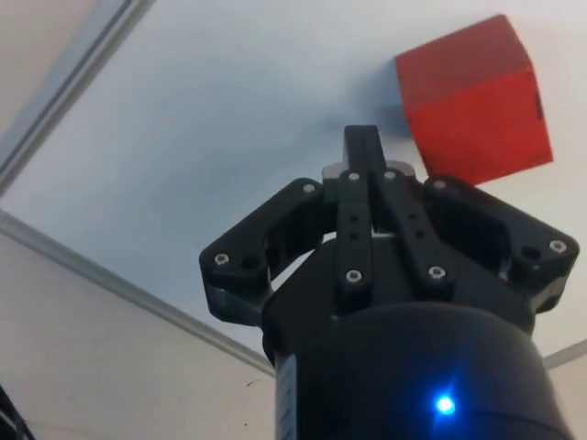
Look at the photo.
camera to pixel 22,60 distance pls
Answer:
25.8 centimetres
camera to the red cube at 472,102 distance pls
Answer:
19.6 centimetres
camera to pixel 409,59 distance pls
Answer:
24.0 centimetres
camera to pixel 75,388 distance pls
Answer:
45.9 centimetres
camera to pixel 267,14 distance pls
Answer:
24.2 centimetres
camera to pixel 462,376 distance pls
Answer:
10.4 centimetres
